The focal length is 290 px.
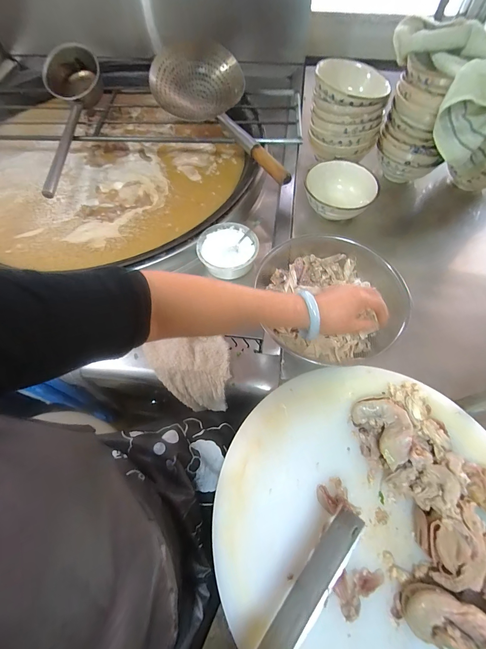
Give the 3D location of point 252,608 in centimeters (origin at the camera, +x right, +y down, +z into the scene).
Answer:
(1.2, 35.6, 36.3)

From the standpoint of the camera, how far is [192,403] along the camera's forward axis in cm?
55.9

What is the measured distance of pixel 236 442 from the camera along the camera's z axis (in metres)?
0.462

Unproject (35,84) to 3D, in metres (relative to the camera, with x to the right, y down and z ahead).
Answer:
(-0.529, -0.612, 0.737)

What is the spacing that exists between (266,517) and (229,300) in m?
0.316

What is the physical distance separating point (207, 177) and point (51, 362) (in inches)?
26.68

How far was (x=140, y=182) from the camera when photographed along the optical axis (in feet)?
2.531

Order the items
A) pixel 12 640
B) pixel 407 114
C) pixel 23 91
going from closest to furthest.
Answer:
pixel 12 640 → pixel 407 114 → pixel 23 91

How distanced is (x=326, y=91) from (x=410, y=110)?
0.153 meters

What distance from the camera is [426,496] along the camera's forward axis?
0.370 meters

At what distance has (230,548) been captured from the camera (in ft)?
1.311

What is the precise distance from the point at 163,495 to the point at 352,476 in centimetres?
28.1

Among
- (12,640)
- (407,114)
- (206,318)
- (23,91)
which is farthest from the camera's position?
(23,91)

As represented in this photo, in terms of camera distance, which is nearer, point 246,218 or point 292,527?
point 292,527

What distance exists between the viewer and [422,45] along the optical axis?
45.9cm

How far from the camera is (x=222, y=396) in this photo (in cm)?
54.5

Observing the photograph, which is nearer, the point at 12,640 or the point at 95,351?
the point at 12,640

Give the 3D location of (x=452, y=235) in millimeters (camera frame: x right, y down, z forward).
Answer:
(457, -193, 630)

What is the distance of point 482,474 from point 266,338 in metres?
0.404

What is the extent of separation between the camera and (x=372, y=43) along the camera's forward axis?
2.398ft

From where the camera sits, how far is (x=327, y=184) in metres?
0.637

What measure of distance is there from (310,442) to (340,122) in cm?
59.2
